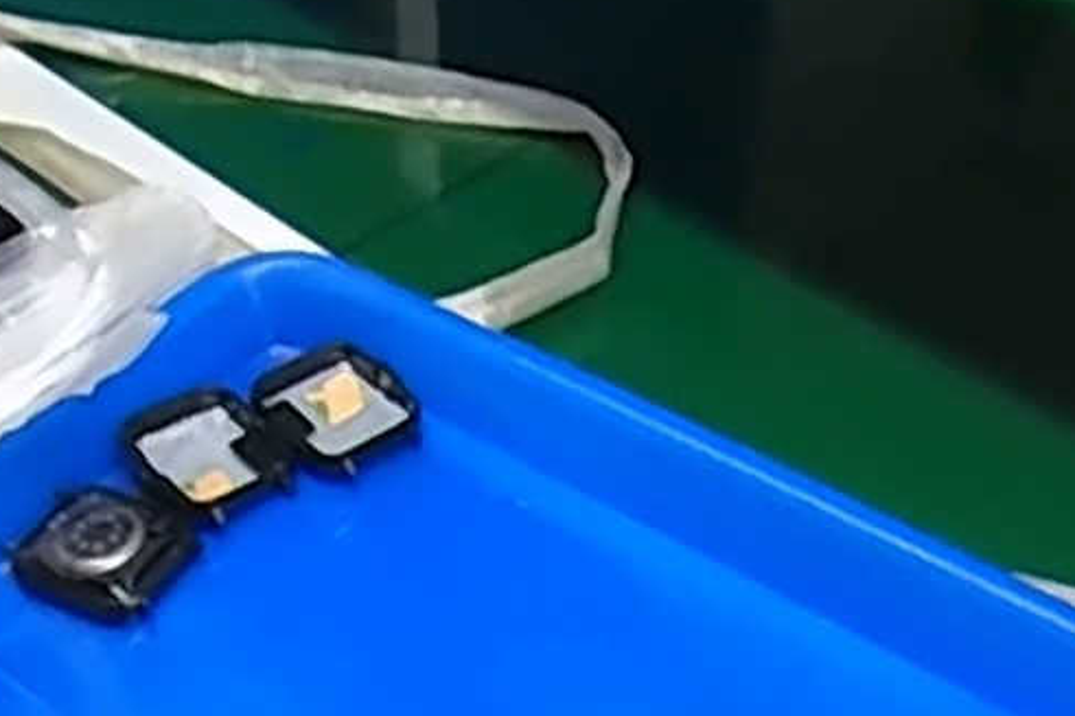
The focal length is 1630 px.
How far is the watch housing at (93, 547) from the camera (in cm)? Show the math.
Endpoints: (158, 501), (52, 607)
Physical size ≈ 4.1 cm
Size in pixels = √((158 − 52)² + (607 − 501)²) = 150 px
Depth = focal length × physical size / size in pixels = 1630 × 4.1 / 150 = 44.6 cm
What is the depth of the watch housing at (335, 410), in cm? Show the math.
Endpoints: (285, 442), (388, 369)
Physical size ≈ 3.7 cm
Size in pixels = √((388 − 285)² + (442 − 369)²) = 126 px
Depth = focal length × physical size / size in pixels = 1630 × 3.7 / 126 = 47.9 cm
